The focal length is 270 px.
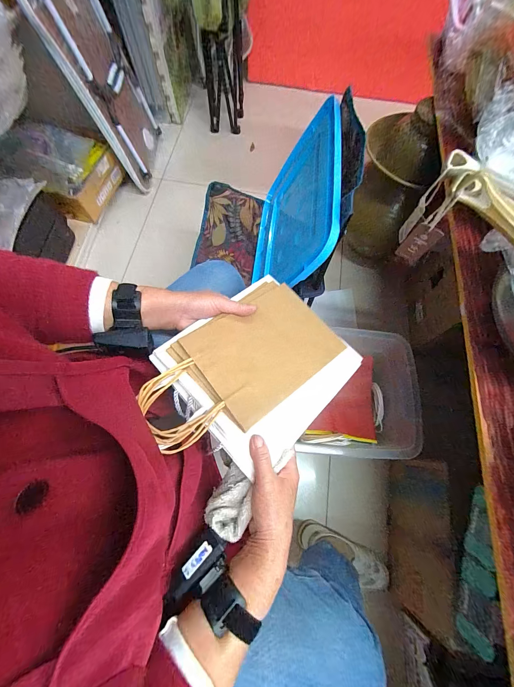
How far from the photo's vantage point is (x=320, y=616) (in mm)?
343

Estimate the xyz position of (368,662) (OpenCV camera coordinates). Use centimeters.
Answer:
(13.0, 37.1, 31.8)

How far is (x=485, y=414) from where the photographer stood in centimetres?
41.2

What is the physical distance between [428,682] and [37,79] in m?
1.91

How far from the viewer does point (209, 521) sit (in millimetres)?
322

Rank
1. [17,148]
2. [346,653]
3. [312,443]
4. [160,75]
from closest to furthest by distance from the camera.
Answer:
[346,653] < [312,443] < [17,148] < [160,75]

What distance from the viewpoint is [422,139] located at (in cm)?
70.8

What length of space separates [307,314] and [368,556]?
66.1cm

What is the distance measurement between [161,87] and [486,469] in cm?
178.4

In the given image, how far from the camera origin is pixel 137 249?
1167 millimetres

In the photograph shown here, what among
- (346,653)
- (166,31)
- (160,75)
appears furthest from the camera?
(160,75)

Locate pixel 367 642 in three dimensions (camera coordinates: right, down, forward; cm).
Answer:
(13.5, 36.6, 33.5)

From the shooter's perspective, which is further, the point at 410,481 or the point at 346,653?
the point at 410,481

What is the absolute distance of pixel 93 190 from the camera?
97.7 centimetres

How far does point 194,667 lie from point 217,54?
71.06 inches

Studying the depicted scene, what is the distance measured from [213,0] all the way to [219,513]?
1408mm

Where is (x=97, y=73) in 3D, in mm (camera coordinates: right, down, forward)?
(-567, -956, 973)

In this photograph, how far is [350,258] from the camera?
1077 mm

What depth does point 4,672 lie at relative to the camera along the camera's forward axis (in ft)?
0.39

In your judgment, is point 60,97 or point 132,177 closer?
point 60,97

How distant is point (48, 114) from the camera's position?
0.97 metres

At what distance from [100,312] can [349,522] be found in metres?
0.81

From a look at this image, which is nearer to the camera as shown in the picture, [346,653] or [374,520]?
[346,653]
